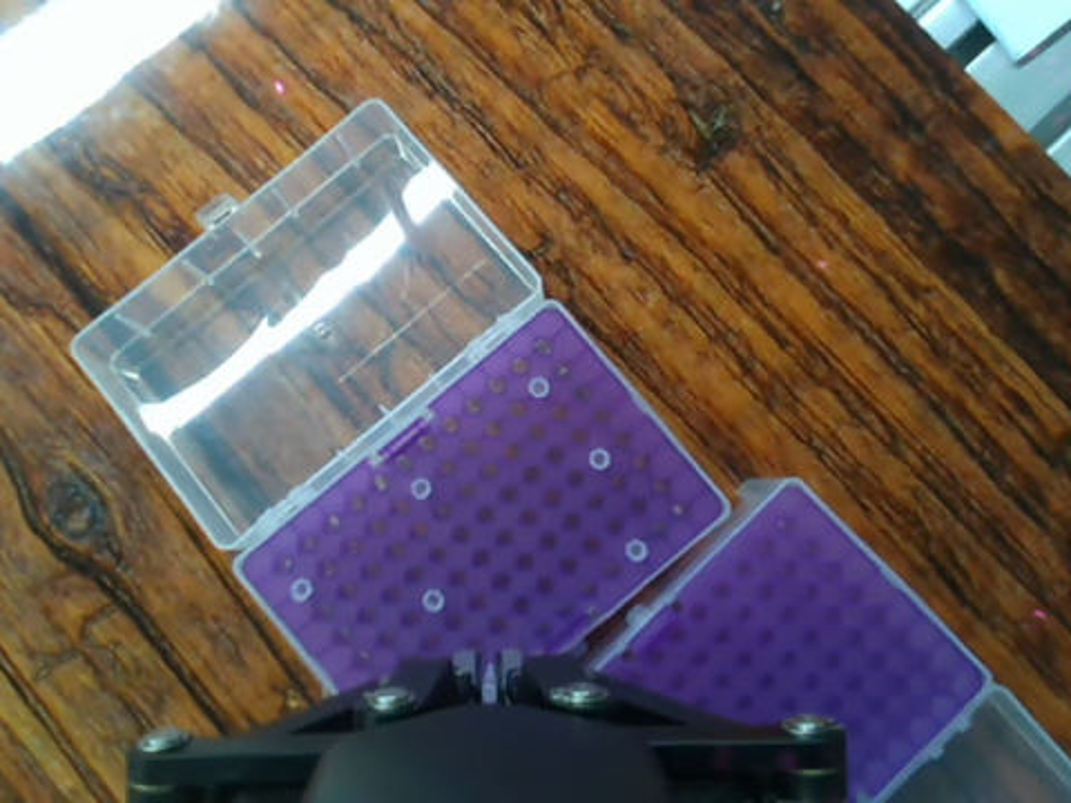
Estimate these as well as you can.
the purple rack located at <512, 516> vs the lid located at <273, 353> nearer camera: The purple rack.
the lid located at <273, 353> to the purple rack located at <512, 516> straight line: 105 millimetres.
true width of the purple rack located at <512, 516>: 78 millimetres.
